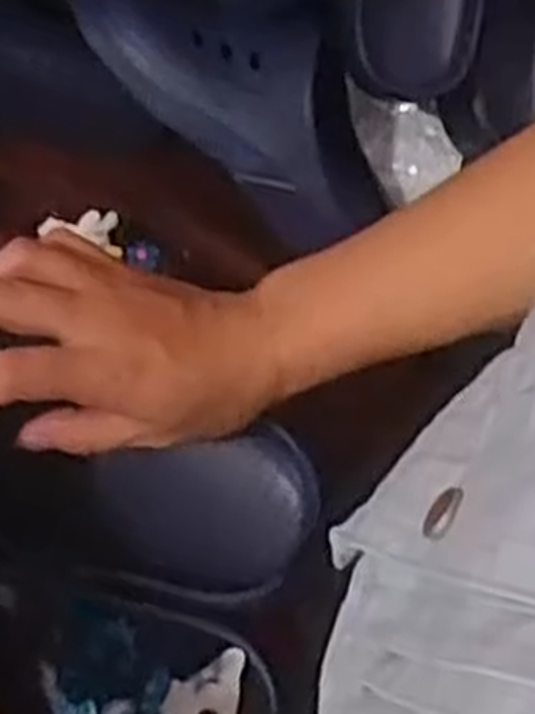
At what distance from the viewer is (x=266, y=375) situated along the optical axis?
51.6cm

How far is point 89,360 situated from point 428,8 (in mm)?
388

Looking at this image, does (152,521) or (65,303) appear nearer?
(65,303)

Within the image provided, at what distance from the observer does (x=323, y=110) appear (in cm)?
78.7

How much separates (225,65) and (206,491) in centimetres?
33.8

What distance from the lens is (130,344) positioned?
505mm

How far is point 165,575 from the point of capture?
54.1 cm

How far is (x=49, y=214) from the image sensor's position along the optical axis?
89.4 cm

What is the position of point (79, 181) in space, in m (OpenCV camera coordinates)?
(-0.137, -0.129, 0.875)

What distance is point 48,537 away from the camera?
1.763 ft

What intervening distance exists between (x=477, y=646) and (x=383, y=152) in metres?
0.67

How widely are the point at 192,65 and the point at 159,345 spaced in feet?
1.05

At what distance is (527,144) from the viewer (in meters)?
0.47

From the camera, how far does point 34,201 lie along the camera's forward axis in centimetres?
88.9

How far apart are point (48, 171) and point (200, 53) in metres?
0.16

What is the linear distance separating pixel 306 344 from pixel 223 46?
337 millimetres

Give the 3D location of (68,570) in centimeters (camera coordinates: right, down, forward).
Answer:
(-8.7, 9.3, 53.4)

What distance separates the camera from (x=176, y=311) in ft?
1.70

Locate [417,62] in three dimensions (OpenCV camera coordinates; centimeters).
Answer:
(9.8, -19.3, 77.4)
